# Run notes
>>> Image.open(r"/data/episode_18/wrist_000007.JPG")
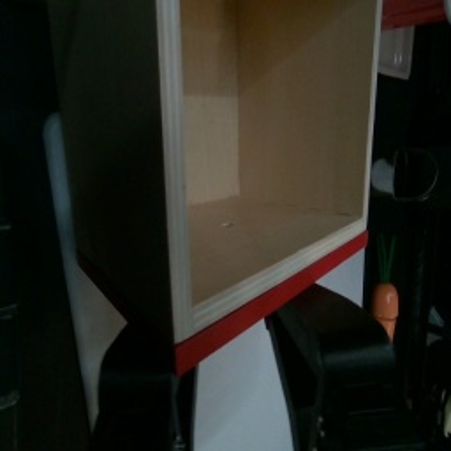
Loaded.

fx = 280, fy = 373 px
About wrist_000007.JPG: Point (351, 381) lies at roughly 3 in from the camera.
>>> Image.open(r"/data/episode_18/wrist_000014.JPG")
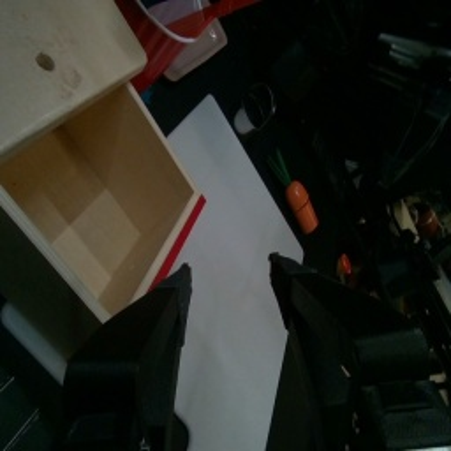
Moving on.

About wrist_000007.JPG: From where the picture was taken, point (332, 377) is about 3 in away.
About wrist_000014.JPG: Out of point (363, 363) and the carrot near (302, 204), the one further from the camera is the carrot near (302, 204).
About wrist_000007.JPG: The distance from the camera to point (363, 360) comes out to 3 in.
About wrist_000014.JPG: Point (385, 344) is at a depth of 3 in.
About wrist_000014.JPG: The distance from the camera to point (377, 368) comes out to 3 in.
